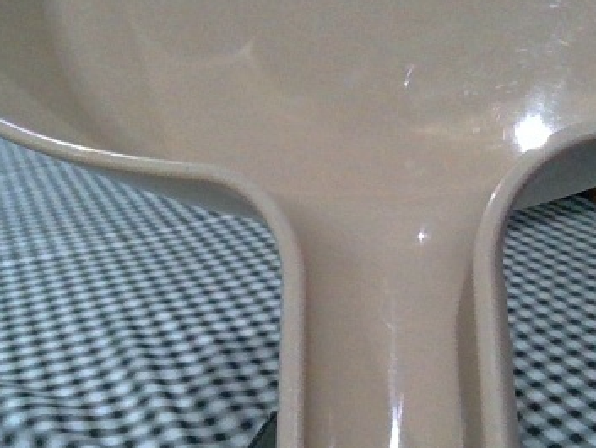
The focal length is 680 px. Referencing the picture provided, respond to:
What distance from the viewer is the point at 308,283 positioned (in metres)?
0.09

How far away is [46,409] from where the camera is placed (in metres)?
0.54

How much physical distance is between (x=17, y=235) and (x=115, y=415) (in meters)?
0.45

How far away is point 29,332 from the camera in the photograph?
662mm

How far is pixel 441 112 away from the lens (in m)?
0.17

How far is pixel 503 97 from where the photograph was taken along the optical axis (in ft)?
0.54

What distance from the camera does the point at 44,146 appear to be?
0.11 metres

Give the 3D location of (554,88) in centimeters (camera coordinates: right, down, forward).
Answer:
(6.1, -3.2, 16.2)

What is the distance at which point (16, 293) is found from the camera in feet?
2.45

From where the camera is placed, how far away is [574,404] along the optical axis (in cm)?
54.4

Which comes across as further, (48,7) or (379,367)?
(48,7)

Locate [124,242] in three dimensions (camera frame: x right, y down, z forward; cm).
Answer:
(-22.2, 2.5, 86.9)

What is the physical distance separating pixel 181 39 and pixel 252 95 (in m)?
0.03

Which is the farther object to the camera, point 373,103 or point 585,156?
point 373,103

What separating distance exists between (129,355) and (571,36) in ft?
1.73

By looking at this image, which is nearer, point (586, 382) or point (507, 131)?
point (507, 131)

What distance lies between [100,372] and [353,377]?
0.54 m

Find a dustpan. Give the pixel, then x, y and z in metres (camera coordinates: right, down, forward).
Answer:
(368, 31), at (0.018, -0.049, 0.179)
